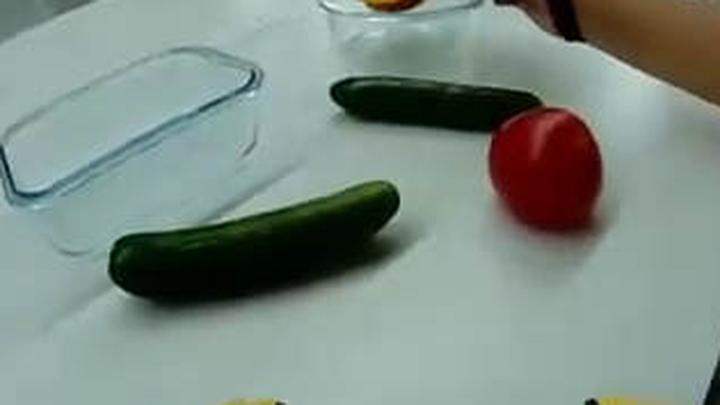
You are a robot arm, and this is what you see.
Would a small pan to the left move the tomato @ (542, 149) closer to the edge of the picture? yes
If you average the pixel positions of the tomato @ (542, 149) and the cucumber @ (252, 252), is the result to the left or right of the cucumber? right
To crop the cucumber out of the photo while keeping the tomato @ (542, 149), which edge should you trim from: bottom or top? bottom
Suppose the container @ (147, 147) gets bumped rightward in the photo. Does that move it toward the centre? yes
